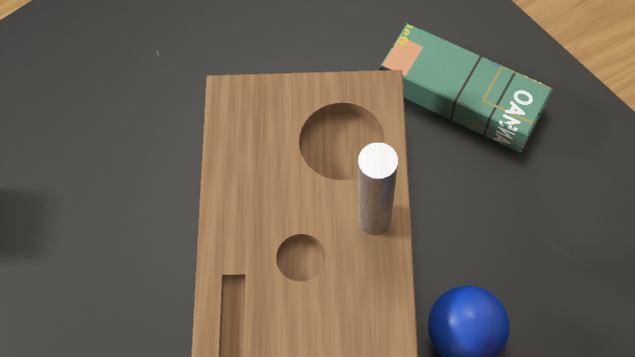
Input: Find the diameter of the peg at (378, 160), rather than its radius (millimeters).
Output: 13
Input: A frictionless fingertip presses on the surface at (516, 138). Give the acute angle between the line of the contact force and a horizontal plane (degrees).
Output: 0
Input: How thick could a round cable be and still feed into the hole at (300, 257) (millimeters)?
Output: 19
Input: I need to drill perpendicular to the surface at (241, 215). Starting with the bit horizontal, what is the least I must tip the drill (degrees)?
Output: 90
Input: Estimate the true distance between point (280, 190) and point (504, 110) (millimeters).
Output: 108
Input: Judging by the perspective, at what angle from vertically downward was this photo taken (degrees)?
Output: 23
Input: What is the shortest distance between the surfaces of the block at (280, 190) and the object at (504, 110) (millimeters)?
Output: 7
